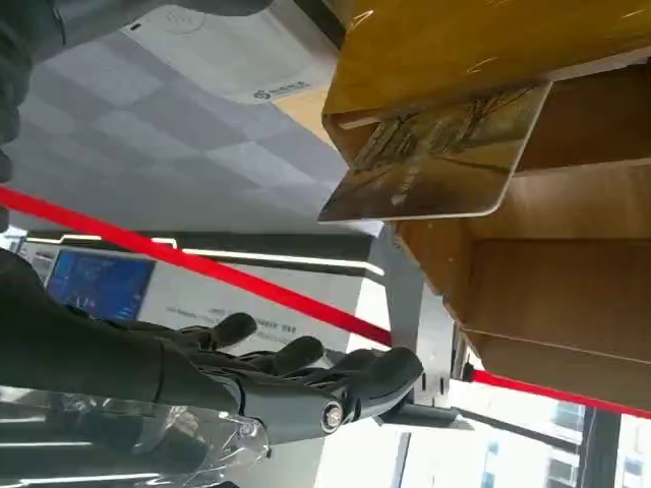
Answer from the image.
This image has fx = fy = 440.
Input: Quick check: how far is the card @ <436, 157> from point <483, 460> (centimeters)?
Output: ~379.9 cm.
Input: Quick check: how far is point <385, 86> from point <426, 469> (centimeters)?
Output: ~400.0 cm.
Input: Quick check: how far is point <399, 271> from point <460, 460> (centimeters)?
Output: ~278.8 cm.
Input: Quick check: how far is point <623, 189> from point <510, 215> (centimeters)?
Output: ~5.1 cm.
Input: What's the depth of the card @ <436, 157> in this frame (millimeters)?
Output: ~121 mm.
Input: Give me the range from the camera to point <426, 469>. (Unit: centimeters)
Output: ~358.7 cm.
